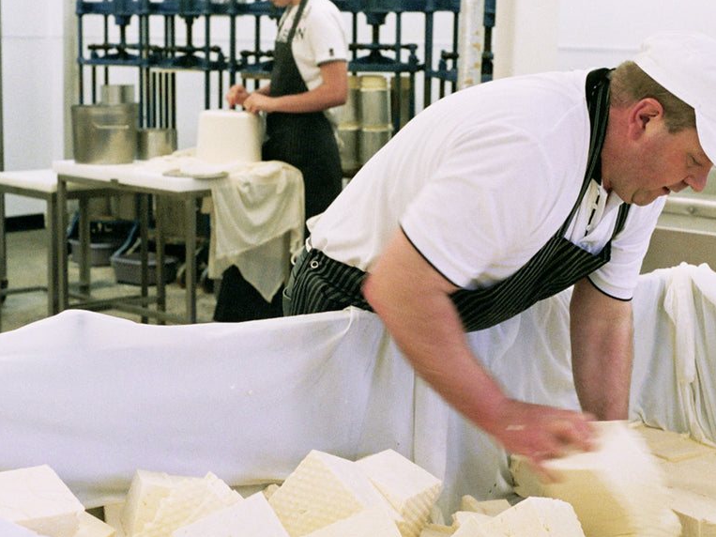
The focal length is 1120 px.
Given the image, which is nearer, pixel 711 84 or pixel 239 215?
pixel 711 84

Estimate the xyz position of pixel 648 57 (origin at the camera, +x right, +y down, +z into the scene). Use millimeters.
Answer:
(430, -311, 1674)

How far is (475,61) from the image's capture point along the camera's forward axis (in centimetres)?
307

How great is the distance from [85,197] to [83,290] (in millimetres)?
491

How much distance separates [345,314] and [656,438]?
0.84m

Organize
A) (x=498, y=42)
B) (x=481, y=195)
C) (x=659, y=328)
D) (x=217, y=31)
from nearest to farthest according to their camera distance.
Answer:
(x=481, y=195), (x=659, y=328), (x=498, y=42), (x=217, y=31)

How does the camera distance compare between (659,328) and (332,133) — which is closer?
(659,328)

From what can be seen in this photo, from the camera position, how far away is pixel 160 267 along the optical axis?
15.4 ft

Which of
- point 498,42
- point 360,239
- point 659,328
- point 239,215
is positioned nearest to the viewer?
point 360,239

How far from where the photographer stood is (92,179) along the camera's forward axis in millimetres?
4369

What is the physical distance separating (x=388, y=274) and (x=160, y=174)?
275 centimetres

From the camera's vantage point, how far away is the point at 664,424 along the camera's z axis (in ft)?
8.18

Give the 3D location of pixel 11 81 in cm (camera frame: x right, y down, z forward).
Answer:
(-225, -122, 722)

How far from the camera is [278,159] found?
14.3 ft

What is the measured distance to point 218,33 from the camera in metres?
7.01

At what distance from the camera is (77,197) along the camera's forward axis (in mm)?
4653

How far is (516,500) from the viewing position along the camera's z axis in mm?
2256

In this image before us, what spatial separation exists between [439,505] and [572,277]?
498mm

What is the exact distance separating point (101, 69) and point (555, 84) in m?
6.28

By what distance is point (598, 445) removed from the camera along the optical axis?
1685 mm

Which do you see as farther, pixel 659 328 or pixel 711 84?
pixel 659 328

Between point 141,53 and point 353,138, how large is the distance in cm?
141

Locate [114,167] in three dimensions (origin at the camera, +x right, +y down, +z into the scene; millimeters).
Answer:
(-958, -396, 4372)
